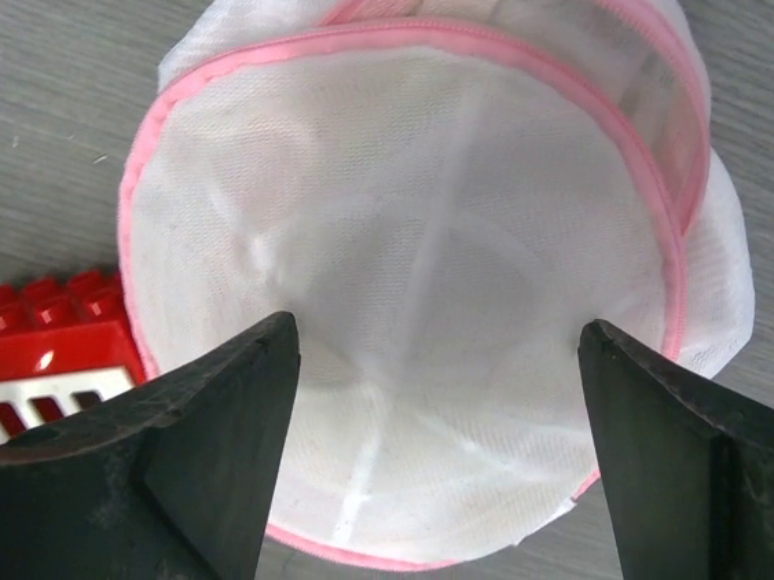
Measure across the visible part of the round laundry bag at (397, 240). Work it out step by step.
Real size ≈ 15.3 cm
Edges: (128, 310), (716, 159)
Size in pixels = √((716 − 128)² + (310 − 159)²) = 607 px
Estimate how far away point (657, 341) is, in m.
0.144
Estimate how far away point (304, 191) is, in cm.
13.6
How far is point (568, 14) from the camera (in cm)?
12.2
